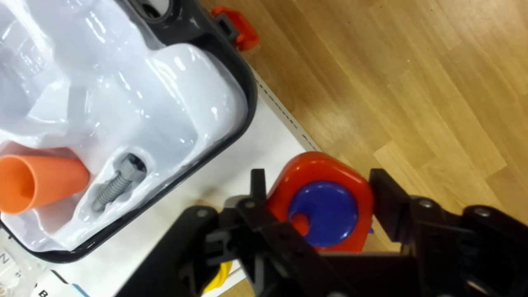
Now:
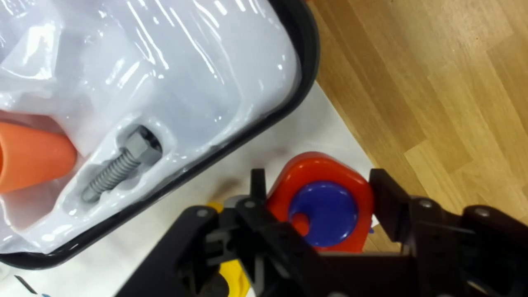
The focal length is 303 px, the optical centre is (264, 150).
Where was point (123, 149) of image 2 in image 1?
[118, 171]
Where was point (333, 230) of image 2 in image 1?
moved
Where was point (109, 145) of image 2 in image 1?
[108, 169]
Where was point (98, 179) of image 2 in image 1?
[103, 194]
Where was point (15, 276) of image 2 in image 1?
[51, 270]
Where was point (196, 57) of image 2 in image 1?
[167, 99]
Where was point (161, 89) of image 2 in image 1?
[145, 125]
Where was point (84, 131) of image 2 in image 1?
[92, 157]
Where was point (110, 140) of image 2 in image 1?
[109, 165]
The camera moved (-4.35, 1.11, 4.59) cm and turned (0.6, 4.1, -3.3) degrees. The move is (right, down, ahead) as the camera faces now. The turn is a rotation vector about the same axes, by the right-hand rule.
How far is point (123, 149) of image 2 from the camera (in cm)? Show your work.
Same point in image 1: (118, 171)
Lens distortion: small
Corrected for the turn = (118, 171) rotated by (-0.6, -4.1, 3.3) degrees = (89, 166)
Parallax in x = 89 - 123 = -34 px
Pixels from centre = 89 - 264 = -175 px
Depth = (focal length * move right - pixels from centre * move ahead) / parallax = (303 * (-4.35) - (-175) * 4.59) / (-34) = (-1318.05 - (-803.25)) / (-34) = -514.8 / (-34) = 15.1 cm
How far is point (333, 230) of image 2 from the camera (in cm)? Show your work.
Same point in image 1: it moved, so can't triangulate
Depth ≈ 15.4 cm
